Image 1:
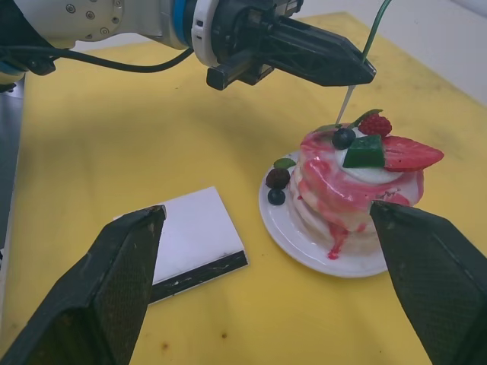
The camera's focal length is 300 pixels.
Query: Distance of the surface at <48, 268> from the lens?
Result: The depth of the surface at <48, 268> is 20.7 cm.
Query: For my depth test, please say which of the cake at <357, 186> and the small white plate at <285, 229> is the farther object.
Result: Ranking the cake at <357, 186> and the small white plate at <285, 229> by depth, the farther comes out as the small white plate.
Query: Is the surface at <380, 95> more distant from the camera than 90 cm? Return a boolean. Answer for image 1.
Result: False
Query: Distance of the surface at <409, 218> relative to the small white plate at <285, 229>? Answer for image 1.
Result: From the small white plate at <285, 229> to the surface at <409, 218> it is 14.7 cm.
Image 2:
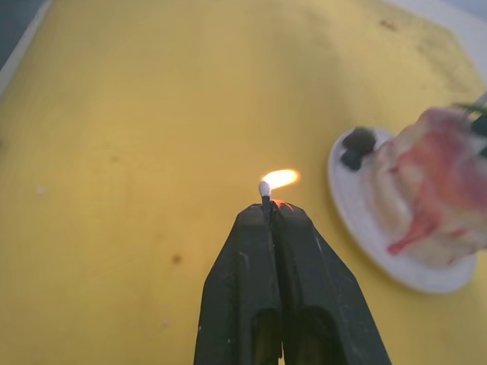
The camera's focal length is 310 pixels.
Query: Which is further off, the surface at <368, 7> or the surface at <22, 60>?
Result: Between the surface at <368, 7> and the surface at <22, 60>, the one lying at greater depth is the surface at <368, 7>.
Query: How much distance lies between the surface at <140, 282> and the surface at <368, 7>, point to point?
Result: Going straight from the surface at <140, 282> to the surface at <368, 7> covers 46.0 cm.
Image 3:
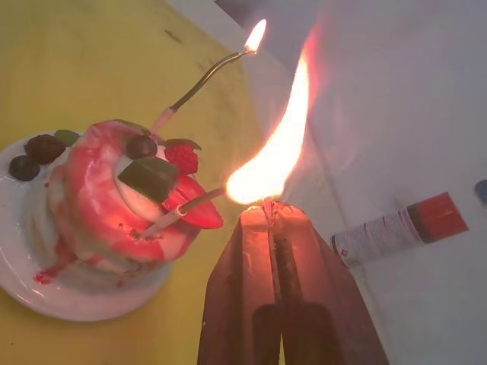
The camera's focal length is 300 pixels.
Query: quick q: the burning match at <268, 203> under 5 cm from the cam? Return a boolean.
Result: False
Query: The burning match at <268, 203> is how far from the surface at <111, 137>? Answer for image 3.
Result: The real-world distance between the surface at <111, 137> and the burning match at <268, 203> is approximately 10.0 cm.
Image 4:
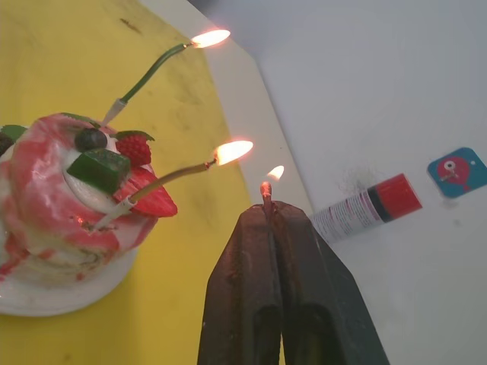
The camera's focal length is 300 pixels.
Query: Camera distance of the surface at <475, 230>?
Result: The surface at <475, 230> lies at roughly 48.4 cm from the camera.
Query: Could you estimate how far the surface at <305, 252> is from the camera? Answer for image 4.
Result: The estimated depth of the surface at <305, 252> from the camera is 6.9 cm.
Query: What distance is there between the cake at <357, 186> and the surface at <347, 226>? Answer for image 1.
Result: Going straight from the cake at <357, 186> to the surface at <347, 226> covers 2.8 cm.
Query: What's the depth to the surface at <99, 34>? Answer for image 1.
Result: The surface at <99, 34> appears at a camera distance of 21.9 cm.
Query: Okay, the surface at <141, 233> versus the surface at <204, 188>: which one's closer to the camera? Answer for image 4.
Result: Checking the surface at <141, 233> against the surface at <204, 188>, the one with less depth is the surface at <141, 233>.
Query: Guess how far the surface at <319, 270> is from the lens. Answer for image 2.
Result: Seen from the camera, the surface at <319, 270> lies at a depth of 6.7 cm.
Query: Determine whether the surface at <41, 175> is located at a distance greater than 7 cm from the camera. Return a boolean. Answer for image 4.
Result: True
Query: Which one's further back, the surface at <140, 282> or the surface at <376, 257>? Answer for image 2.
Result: Comparing the surface at <140, 282> with the surface at <376, 257>, the object at greater depth is the surface at <376, 257>.
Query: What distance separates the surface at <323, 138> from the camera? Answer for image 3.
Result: The surface at <323, 138> lies at roughly 73.8 cm from the camera.
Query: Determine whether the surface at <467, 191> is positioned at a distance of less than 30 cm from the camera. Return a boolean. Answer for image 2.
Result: True
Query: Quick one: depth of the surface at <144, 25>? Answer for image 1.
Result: By my estimate, the surface at <144, 25> is 21.9 cm from the camera.
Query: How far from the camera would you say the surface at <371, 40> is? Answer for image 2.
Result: The surface at <371, 40> is at a depth of 36.9 cm.
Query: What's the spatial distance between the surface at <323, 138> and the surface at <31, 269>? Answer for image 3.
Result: Between the surface at <323, 138> and the surface at <31, 269>, the distance is 67.7 cm.
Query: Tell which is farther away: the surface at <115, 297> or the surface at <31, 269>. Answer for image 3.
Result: Of the surface at <115, 297> and the surface at <31, 269>, the more remote from the camera is the surface at <115, 297>.
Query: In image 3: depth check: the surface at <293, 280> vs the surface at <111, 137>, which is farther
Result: Measured from the camera, the farther of the surface at <293, 280> and the surface at <111, 137> is the surface at <111, 137>.
